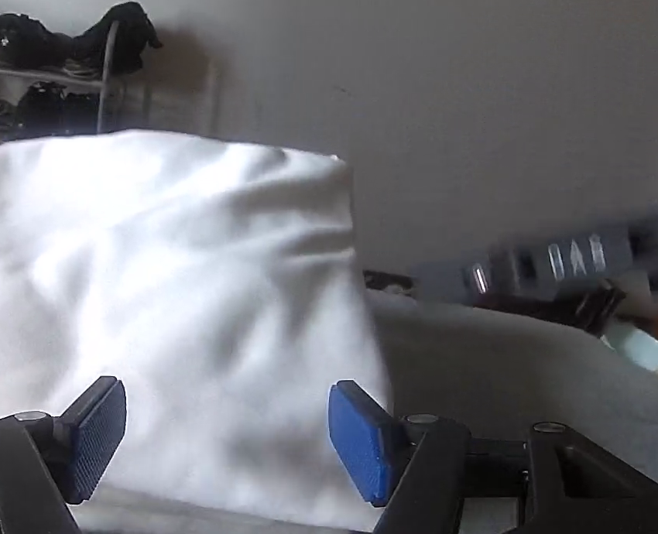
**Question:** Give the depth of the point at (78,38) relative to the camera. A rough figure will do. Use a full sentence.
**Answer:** The distance from the camera to the point at (78,38) is 114 cm.

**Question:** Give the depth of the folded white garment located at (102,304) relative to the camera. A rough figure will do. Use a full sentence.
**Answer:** The distance from the camera to the folded white garment located at (102,304) is 23 cm.

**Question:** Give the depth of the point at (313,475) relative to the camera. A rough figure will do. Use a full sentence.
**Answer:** The distance from the camera to the point at (313,475) is 20 cm.

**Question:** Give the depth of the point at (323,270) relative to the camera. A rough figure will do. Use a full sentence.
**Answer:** The distance from the camera to the point at (323,270) is 29 cm.

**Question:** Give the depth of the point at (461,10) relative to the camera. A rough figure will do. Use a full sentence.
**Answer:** The distance from the camera to the point at (461,10) is 141 cm.

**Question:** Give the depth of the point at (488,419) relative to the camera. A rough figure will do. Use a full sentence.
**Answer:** The distance from the camera to the point at (488,419) is 45 cm.

